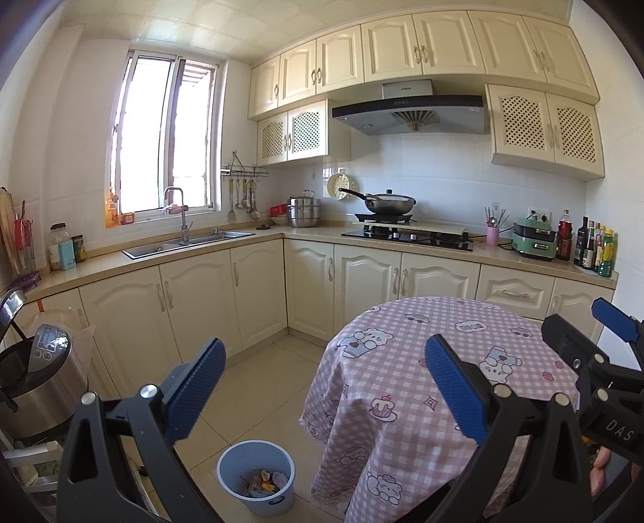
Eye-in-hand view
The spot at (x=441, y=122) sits 1.220 m from the camera.
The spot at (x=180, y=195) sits 1.455 m from the camera.
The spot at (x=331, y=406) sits 0.512 m from the camera.
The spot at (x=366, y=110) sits 1.189 m from the camera.
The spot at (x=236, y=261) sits 1.345 m from the camera.
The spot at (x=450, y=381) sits 0.086 m from the camera.
